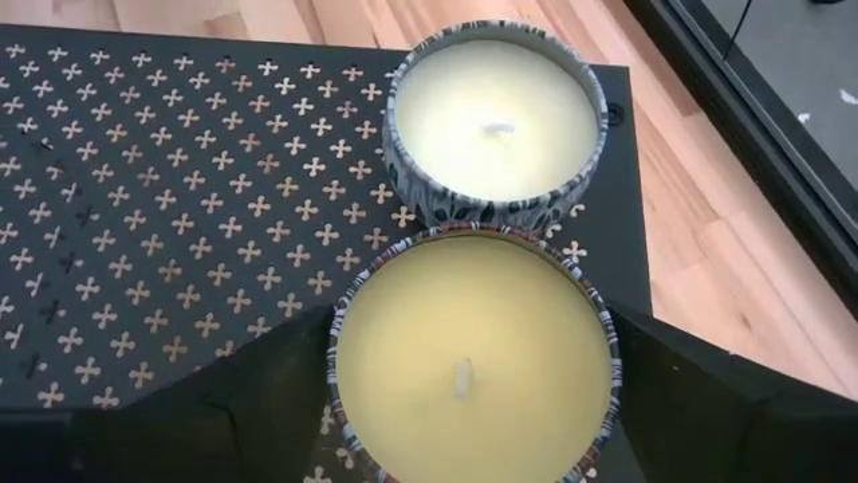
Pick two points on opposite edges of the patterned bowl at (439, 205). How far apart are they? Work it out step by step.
Real size ≈ 5.8 cm
Edge pixels: (384, 116), (606, 132)
Size in pixels = √((606 − 384)² + (132 − 116)²) = 223 px
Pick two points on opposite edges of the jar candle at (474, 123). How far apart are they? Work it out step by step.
Real size ≈ 5.8 cm
Edge pixels: (385, 119), (606, 130)
Size in pixels = √((606 − 385)² + (130 − 119)²) = 221 px
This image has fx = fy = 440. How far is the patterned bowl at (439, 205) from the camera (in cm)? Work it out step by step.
Depth = focal length × real size / size in pixels = 440 × 5.8 / 223 = 11.4 cm
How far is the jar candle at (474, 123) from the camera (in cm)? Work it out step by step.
Depth = focal length × real size / size in pixels = 440 × 5.8 / 221 = 11.5 cm
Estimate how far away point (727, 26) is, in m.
1.43
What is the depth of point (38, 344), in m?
0.13
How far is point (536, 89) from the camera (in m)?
0.12
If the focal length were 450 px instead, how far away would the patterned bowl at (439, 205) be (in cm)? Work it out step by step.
Depth = focal length × real size / size in pixels = 450 × 5.8 / 223 = 11.7 cm
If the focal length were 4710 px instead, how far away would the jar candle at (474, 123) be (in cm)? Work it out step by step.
Depth = focal length × real size / size in pixels = 4710 × 5.8 / 221 = 123.6 cm
